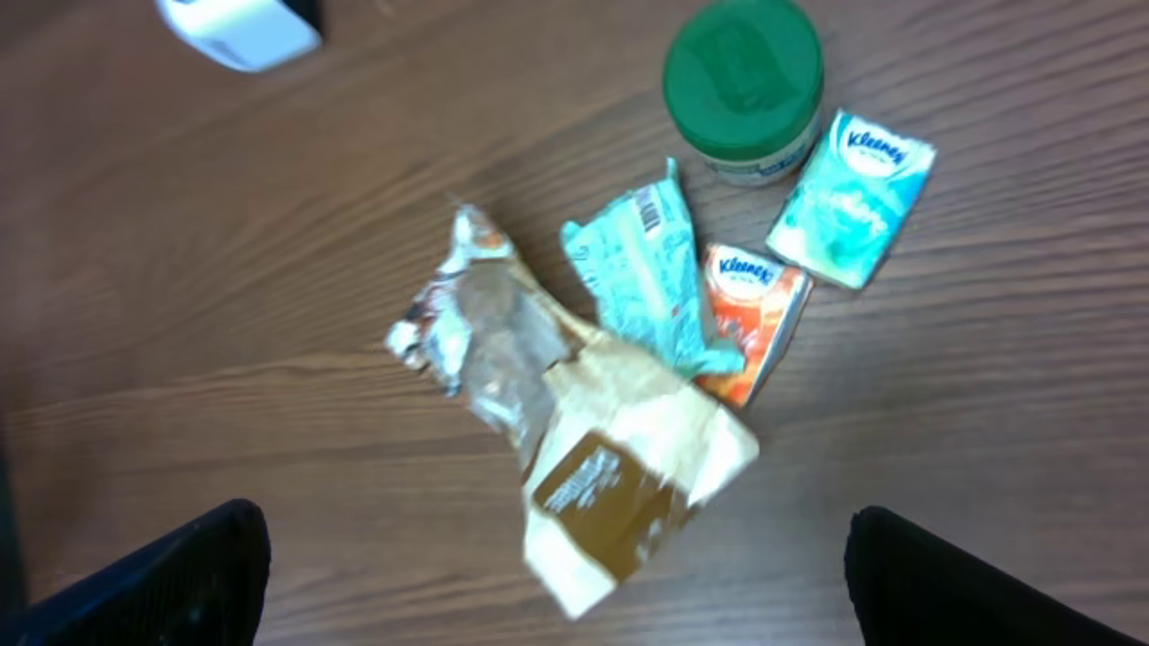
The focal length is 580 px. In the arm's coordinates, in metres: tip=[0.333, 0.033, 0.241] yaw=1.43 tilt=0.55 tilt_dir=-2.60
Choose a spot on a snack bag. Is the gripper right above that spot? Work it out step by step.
Snack bag: pixel (632, 447)
Spot straight below the gripper: (724, 386)
Offset right in the picture ≈ -0.038 m
Offset up in the picture ≈ -0.028 m
Picture right, in the arm's axes = (cos(yaw), sin(yaw)) = (cos(1.43), sin(1.43)) = (0.140, 0.990)
Picture up, in the arm's axes = (-sin(yaw), cos(yaw)) = (-0.990, 0.140)
Move = offset right * picture right + offset up * picture up = -0.038 * (0.140, 0.990) + (-0.028) * (-0.990, 0.140) = (0.022, -0.042) m
New position = tip + move = (0.333, 0.033) + (0.022, -0.042) = (0.355, -0.009) m
Distance to move = sqrt(0.022^2 + (-0.042)^2) = 0.047 m
Lined up (within 0.02 m)? 0.047 >= 0.02, so no
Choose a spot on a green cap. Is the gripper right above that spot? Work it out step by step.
Green cap: pixel (744, 56)
Spot straight below the gripper: (724, 386)
Offset right in the picture ≈ 0.012 m
Offset up in the picture ≈ 0.145 m
Picture right, in the arm's axes = (cos(yaw), sin(yaw)) = (cos(1.43), sin(1.43)) = (0.140, 0.990)
Picture up, in the arm's axes = (-sin(yaw), cos(yaw)) = (-0.990, 0.140)
Move = offset right * picture right + offset up * picture up = 0.012 * (0.140, 0.990) + 0.145 * (-0.990, 0.140) = (-0.142, 0.032) m
New position = tip + move = (0.333, 0.033) + (-0.142, 0.032) = (0.191, 0.065) m
Distance to move = sqrt((-0.142)^2 + 0.032^2) = 0.146 m
Lined up (within 0.02 m)? 0.146 >= 0.02, so no
